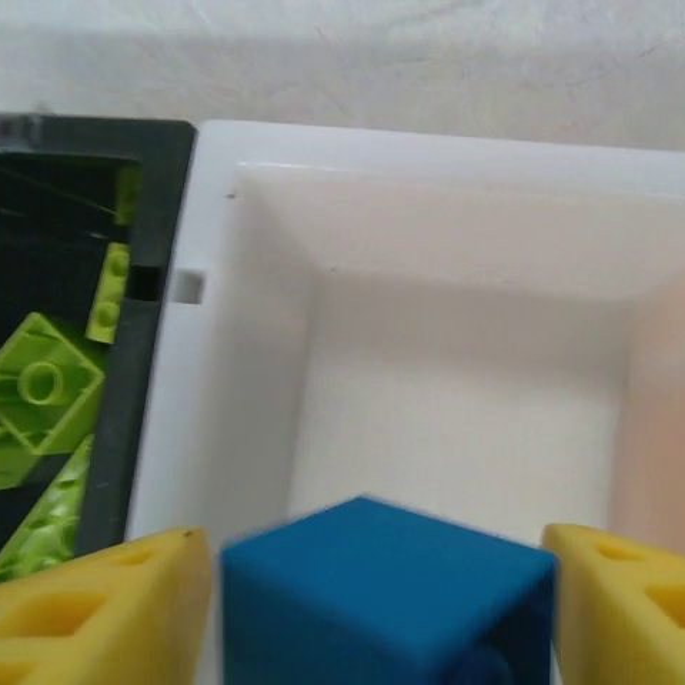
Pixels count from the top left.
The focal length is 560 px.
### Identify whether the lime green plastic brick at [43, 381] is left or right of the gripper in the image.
left

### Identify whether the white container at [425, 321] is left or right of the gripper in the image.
right

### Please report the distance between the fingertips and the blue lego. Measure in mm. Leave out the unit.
16

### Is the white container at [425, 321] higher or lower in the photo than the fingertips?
higher

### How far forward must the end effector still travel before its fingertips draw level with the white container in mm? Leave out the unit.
95

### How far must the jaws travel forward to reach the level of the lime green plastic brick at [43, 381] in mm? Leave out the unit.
81

